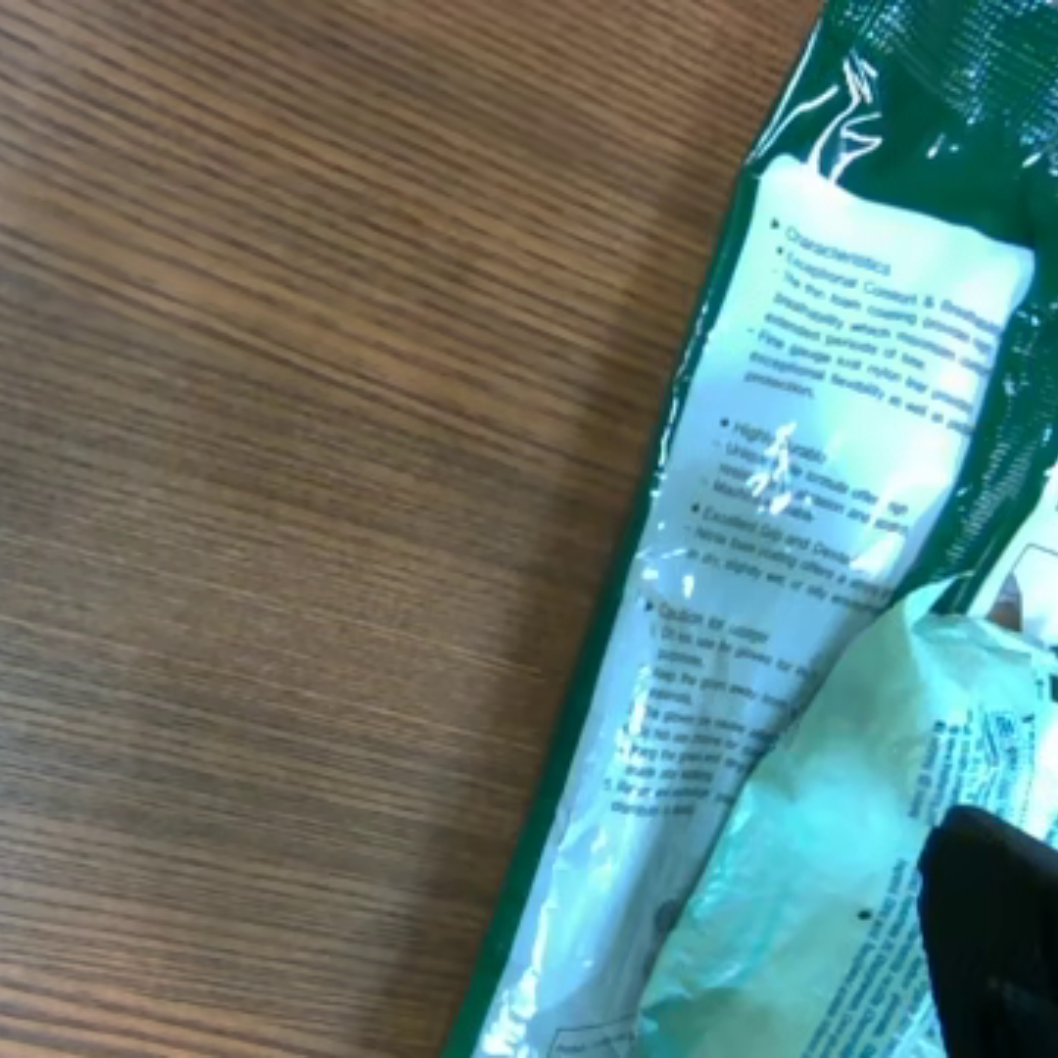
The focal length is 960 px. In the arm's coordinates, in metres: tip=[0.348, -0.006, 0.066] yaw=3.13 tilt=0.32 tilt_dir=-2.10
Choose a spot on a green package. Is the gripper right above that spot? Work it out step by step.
Green package: at (894, 589)
Where the gripper would land: (349, 641)
Gap right in the picture ≈ 0.098 m
Gap up in the picture ≈ 0.010 m
Picture right, in the arm's axes = (cos(yaw), sin(yaw)) = (cos(3.13), sin(3.13)) = (-1.000, 0.012)
Picture up, in the arm's axes = (-sin(yaw), cos(yaw)) = (-0.012, -1.000)
Move = gap right * picture right + gap up * picture up = 0.098 * (-1.000, 0.012) + 0.010 * (-0.012, -1.000) = (-0.098, -0.009) m
New position = tip + move = (0.348, -0.006) + (-0.098, -0.009) = (0.250, -0.015) m
Length of the move = sqrt((-0.098)^2 + (-0.009)^2) = 0.098 m
Lined up (within 0.02 m)? 0.098 >= 0.02, so no
